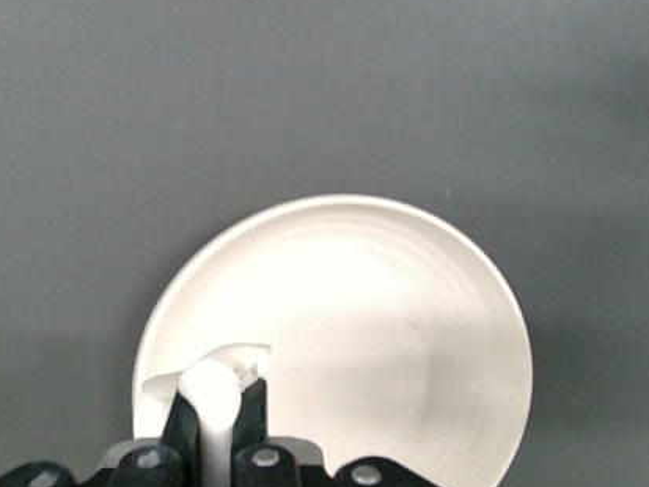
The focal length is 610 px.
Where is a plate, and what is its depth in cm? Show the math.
Pixel: (384, 330)
Edges: (160, 298), (532, 373)
Apparent size = √((532 - 160)² + (373 - 298)²) = 379 px
True size ≈ 18.6 cm
Distance from the camera = focal length × true size / apparent size = 610 × 18.6 / 379 = 29.9 cm
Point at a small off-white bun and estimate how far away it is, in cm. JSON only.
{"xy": [212, 377], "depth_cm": 14.1}
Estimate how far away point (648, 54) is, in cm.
31.9
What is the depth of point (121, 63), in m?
0.295
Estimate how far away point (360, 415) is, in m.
0.325
